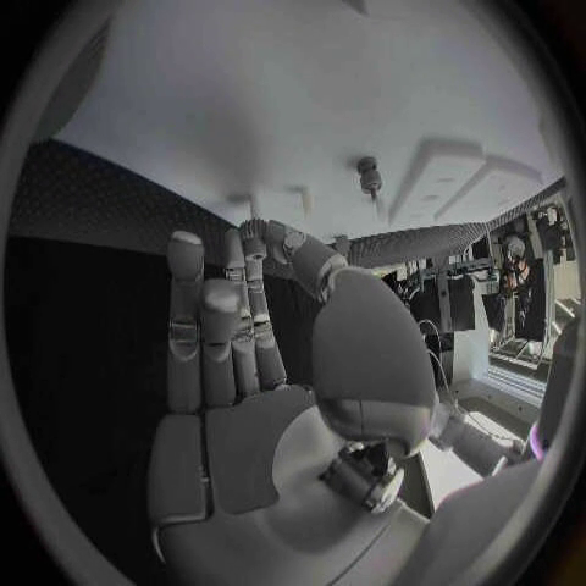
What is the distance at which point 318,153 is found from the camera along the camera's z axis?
0.268ft

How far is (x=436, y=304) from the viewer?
875 millimetres

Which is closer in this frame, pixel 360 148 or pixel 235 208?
pixel 360 148

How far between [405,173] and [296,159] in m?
0.084

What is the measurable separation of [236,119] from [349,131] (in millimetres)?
56

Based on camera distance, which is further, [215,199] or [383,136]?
[215,199]

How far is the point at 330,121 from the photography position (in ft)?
0.201

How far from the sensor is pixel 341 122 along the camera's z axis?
6.2 centimetres

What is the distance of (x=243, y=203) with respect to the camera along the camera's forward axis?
120 millimetres

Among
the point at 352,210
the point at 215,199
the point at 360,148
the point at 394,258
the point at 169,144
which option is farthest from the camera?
the point at 394,258

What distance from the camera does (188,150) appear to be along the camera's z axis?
0.208ft

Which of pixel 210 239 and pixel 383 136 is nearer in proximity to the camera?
pixel 383 136

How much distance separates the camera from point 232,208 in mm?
124

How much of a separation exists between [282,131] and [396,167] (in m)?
0.082

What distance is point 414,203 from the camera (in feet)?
0.393

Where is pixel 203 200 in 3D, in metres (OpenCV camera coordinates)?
(-0.063, -0.055, 0.105)

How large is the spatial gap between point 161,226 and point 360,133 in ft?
0.569

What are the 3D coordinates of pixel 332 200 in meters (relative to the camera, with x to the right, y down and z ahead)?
(0.039, -0.064, 0.133)

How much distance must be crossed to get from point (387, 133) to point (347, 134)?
23mm

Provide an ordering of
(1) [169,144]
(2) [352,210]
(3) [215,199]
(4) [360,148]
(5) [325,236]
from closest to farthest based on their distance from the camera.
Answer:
(1) [169,144] < (4) [360,148] < (3) [215,199] < (2) [352,210] < (5) [325,236]

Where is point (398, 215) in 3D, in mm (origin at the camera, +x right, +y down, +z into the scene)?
(119, -67, 147)

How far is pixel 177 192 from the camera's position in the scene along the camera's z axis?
3.48 inches

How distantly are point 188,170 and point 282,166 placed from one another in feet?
0.186
